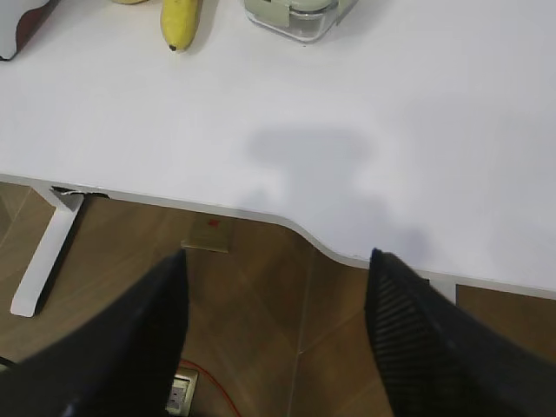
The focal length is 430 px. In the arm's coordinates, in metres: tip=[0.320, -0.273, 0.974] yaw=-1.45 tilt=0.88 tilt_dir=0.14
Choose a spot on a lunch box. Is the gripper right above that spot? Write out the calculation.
Lunch box: at (300, 16)
Spot straight below the gripper: (279, 387)
Error right in the picture ~ 0.022 m
Error up in the picture ~ 0.262 m
Picture right, in the arm's axes = (cos(yaw), sin(yaw)) = (cos(-1.45), sin(-1.45)) = (0.121, -0.993)
Picture up, in the arm's axes = (-sin(yaw), cos(yaw)) = (0.993, 0.121)
Move = error right * picture right + error up * picture up = 0.022 * (0.121, -0.993) + 0.262 * (0.993, 0.121) = (0.263, 0.010) m
Target = tip + move = (0.320, -0.273) + (0.263, 0.010) = (0.583, -0.263) m
Distance to move = sqrt(0.263**2 + 0.010**2) = 0.263 m
Lined up (within 0.02 m)? 0.263 >= 0.02, so no
